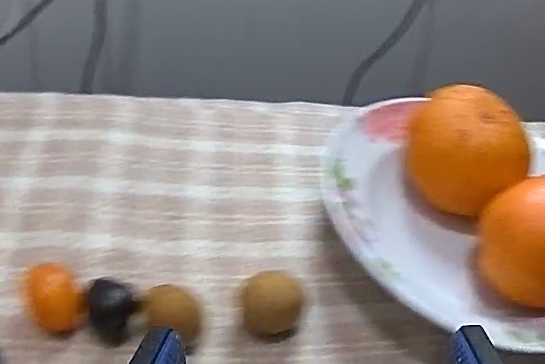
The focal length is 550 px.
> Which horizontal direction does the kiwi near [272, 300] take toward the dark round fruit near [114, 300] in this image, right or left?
left
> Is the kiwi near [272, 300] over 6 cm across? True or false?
false
